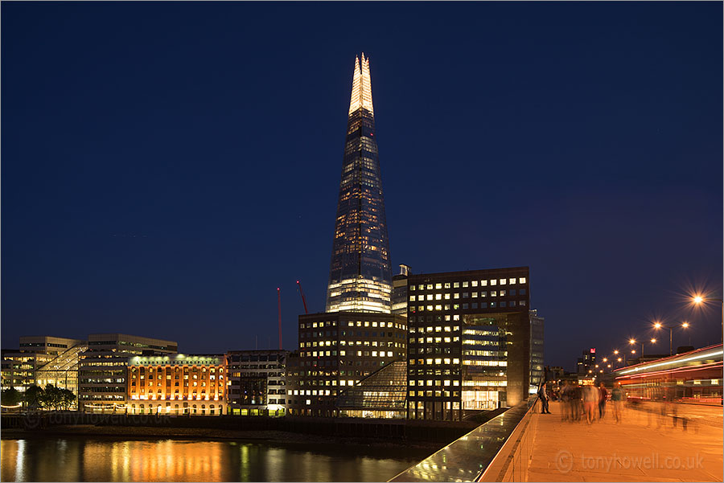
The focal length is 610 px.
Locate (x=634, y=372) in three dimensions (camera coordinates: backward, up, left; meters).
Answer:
(-55.66, -12.05, -25.02)

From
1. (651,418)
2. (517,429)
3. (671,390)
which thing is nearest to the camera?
(517,429)

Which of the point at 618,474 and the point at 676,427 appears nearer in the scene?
the point at 618,474

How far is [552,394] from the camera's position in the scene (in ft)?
198

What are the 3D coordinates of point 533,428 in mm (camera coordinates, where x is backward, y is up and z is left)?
(-19266, -5961, -5462)

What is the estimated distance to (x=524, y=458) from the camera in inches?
457

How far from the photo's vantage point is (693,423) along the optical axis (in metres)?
25.5

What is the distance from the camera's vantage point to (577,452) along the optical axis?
1605cm

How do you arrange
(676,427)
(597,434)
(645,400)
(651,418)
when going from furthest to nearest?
(645,400)
(651,418)
(676,427)
(597,434)

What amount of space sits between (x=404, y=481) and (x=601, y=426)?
71.5ft

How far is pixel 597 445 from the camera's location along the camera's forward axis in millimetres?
17859

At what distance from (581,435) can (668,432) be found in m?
5.18

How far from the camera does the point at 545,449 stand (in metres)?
16.4

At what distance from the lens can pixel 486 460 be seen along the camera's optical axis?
27.7 feet

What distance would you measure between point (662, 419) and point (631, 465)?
17740mm

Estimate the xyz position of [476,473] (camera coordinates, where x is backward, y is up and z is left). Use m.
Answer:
(-7.27, -2.79, -1.38)

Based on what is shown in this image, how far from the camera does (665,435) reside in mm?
22094

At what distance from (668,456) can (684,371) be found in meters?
23.6

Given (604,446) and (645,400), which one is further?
(645,400)

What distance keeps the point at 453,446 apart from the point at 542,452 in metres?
7.76

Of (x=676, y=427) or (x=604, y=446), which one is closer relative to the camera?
(x=604, y=446)

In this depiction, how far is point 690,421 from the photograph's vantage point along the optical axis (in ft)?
84.7

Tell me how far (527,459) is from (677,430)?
51.1 feet
